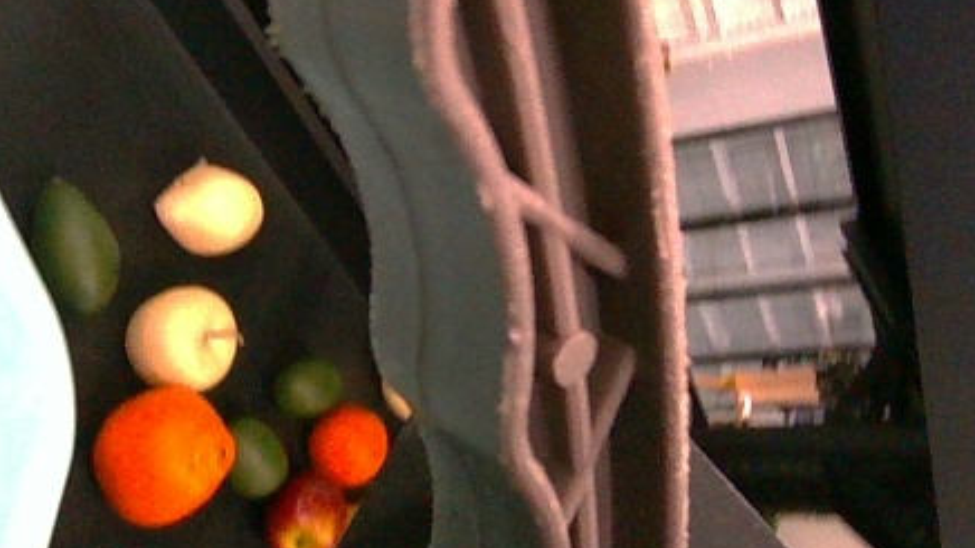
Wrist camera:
1. Which horizontal direction should the pale fruit at (184, 336) be moved so that it is in the centre of the image, not off to one side?
Right.
2. Would a 40 millimetres gap between the fingers be too small for the pale fruit at (184, 336)?
Yes.
